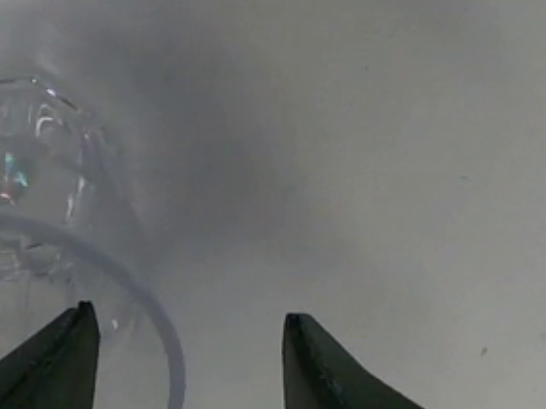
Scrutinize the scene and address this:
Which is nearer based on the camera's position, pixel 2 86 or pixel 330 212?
pixel 2 86

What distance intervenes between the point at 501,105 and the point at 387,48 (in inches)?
1.72

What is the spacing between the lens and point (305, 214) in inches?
9.43

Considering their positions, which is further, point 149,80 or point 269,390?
point 269,390

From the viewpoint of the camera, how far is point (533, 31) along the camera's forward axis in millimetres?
224

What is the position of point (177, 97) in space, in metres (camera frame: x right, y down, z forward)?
(-0.027, -0.030, 0.211)

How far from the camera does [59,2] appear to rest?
19.1cm

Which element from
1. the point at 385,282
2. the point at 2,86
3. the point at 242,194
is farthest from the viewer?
the point at 385,282

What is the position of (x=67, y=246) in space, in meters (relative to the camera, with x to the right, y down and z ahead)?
(-0.059, 0.012, 0.210)

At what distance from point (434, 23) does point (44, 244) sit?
13.2cm

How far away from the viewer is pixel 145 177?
8.71 inches

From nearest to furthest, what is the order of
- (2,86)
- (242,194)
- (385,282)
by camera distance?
(2,86) < (242,194) < (385,282)

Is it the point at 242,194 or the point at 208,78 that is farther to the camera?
the point at 242,194

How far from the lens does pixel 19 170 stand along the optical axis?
0.675 ft

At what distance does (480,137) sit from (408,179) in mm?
25

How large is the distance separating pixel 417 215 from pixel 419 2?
71 millimetres

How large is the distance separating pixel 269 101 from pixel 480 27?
64mm

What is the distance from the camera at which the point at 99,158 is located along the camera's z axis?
0.702ft

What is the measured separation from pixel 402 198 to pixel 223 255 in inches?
2.38

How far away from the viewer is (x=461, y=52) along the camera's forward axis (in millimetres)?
223

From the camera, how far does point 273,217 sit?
0.238 metres

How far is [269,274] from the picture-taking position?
249 millimetres

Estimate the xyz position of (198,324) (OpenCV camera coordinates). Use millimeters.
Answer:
(-26, 41, 254)
